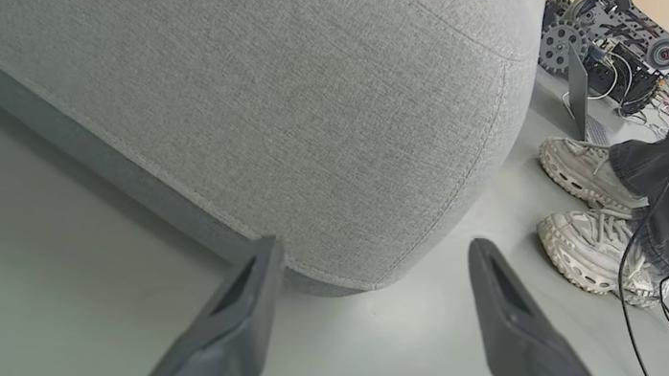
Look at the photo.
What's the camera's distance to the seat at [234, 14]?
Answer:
about 29.4 centimetres
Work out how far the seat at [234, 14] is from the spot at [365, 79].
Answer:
about 8.8 centimetres
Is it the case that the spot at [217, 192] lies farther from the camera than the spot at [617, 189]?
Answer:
nope
